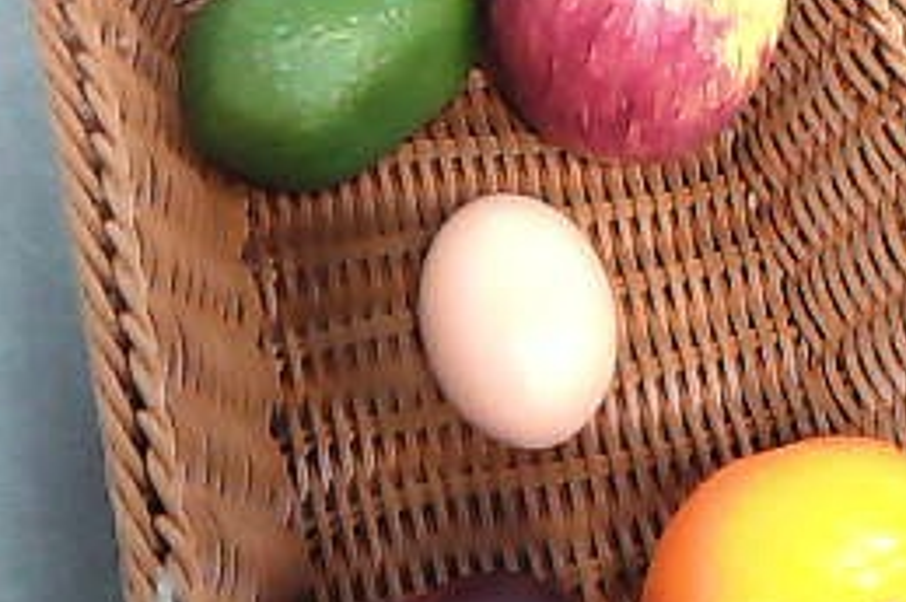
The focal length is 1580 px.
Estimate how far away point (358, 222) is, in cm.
39.2
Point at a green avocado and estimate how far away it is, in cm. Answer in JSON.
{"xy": [337, 40], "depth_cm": 35.2}
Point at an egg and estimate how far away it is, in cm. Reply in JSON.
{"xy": [515, 295], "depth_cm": 34.4}
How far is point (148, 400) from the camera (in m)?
0.306
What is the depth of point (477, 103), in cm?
41.1
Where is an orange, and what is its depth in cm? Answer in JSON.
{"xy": [820, 533], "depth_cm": 30.3}
